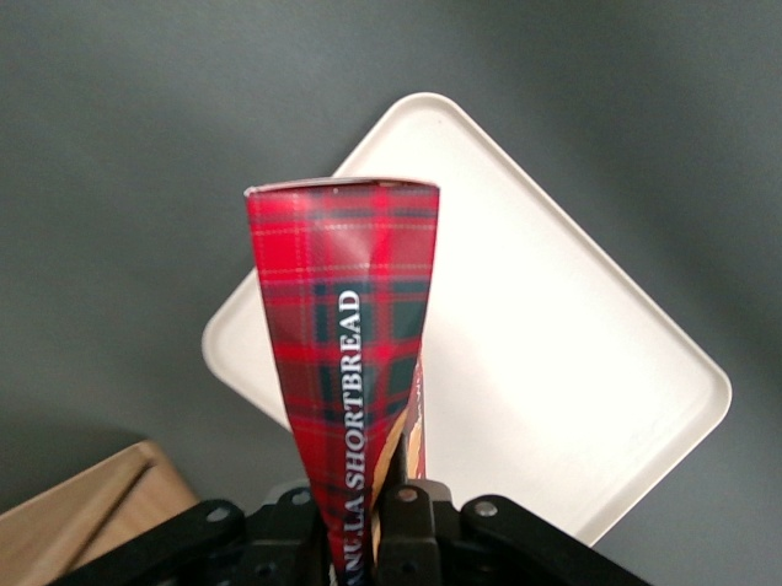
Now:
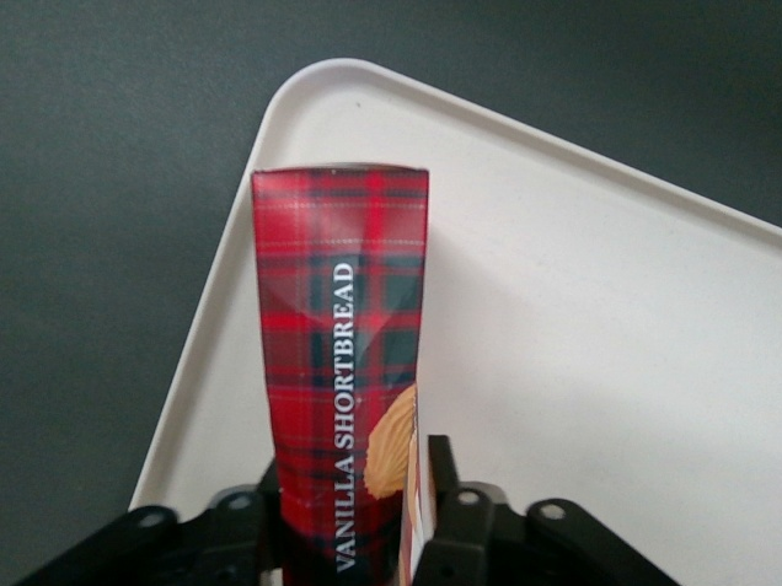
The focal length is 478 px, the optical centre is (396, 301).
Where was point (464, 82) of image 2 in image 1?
[496, 134]
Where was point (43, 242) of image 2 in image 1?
[226, 129]
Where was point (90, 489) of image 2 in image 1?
[200, 281]
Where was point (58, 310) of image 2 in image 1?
[220, 171]
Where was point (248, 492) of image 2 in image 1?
on the gripper
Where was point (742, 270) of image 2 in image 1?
[598, 293]
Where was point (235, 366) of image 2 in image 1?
hidden
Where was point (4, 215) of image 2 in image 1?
[209, 104]
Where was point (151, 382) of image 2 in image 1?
hidden
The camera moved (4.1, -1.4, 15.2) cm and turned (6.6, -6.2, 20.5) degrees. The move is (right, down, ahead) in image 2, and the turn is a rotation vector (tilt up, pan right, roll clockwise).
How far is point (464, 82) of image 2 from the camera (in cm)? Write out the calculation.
Match in image 1: (496, 134)
Lens distortion: small
Without the rotation = (496, 134) rotated by (-6.6, 6.2, -20.5) degrees = (491, 157)
Parallax in y = 157 - 82 = 75 px
Pixels from centre = 157 - 301 = -144 px
Depth = (focal length × move down - pixels from centre × move ahead) / parallax = (478 × (-1.4) - (-144) × 15.2) / 75 = (-669.2 - (-2188.8)) / 75 = 1519.6 / 75 = 20.3 cm
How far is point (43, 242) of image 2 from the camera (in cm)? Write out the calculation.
Match in image 1: (226, 129)
Lens distortion: small
Without the rotation = (226, 129) rotated by (-6.6, 6.2, -20.5) degrees = (249, 249)
Parallax in x = 249 - 43 = 206 px
Pixels from centre = 249 - 396 = -147 px
Depth = (focal length × move right - pixels from centre × move ahead) / parallax = (478 × 4.1 - (-147) × 15.2) / 206 = (1959.8 - (-2234.4)) / 206 = 4194.2 / 206 = 20.4 cm
